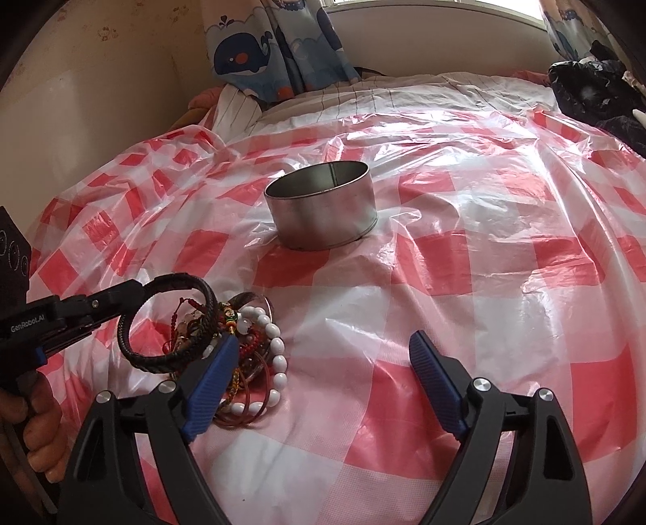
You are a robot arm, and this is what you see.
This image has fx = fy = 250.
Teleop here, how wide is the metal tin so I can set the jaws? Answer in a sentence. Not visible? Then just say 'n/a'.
I'd say 3.5 inches.
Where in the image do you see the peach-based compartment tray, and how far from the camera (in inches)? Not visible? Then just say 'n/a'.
n/a
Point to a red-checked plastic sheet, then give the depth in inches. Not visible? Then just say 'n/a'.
(484, 282), 5.4 inches
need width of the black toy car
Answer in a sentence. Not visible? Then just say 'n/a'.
n/a
